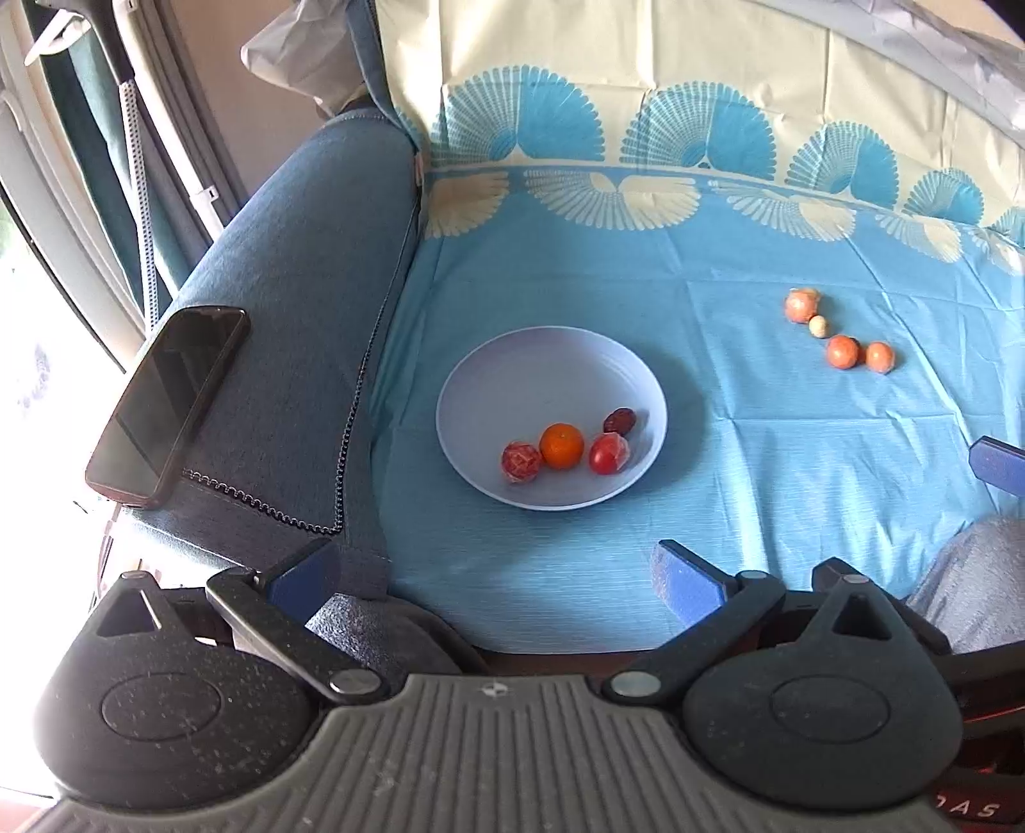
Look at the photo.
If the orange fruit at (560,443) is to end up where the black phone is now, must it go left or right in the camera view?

left

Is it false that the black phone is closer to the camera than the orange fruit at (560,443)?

no

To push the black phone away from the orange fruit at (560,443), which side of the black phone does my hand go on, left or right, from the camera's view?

right

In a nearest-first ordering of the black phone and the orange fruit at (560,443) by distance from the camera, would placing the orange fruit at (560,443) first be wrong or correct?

wrong

